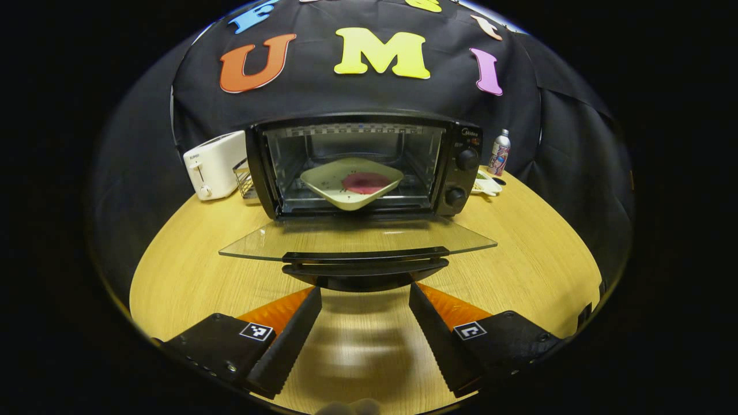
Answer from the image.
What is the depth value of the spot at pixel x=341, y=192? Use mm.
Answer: 257 mm
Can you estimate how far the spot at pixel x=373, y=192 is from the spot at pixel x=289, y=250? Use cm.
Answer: 15 cm
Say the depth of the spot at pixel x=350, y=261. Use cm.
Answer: 13 cm
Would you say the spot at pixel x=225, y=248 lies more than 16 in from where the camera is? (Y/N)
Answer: N
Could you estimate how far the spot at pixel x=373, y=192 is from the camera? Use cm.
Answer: 26 cm
